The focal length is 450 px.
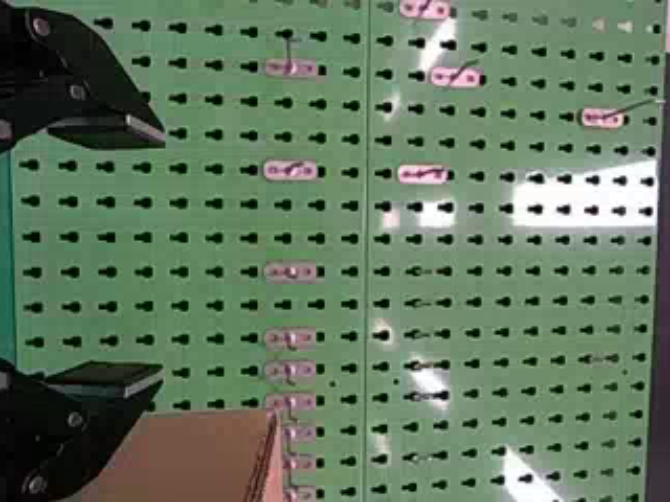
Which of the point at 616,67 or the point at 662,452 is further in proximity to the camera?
the point at 662,452

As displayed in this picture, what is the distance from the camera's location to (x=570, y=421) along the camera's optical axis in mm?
763

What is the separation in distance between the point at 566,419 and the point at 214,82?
2.628 ft

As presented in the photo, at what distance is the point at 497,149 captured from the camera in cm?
72.5

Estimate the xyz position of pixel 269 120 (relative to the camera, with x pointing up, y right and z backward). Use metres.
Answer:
(0.199, -0.099, -0.692)

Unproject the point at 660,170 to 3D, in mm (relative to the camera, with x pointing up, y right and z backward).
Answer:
(149, 600, -799)

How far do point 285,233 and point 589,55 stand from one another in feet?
1.908

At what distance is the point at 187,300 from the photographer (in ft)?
2.280

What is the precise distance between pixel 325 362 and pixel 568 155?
0.528 meters

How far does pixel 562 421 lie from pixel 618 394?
0.115 meters

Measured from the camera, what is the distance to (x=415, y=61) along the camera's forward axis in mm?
705

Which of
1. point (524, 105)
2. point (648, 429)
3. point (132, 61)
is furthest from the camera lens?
point (648, 429)

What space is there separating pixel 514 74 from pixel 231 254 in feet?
1.757

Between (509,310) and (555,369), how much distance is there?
0.136 m

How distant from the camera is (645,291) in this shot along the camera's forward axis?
75.8 cm

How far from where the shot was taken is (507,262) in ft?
2.417

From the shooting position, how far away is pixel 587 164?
29.09 inches

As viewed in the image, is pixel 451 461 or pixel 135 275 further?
pixel 451 461

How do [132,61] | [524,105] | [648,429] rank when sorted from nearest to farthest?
[132,61], [524,105], [648,429]

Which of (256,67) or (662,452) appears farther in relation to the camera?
(662,452)

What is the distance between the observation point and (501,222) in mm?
732

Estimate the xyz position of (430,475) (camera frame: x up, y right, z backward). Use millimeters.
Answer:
(-379, 160, -747)

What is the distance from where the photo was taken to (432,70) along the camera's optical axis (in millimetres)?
708
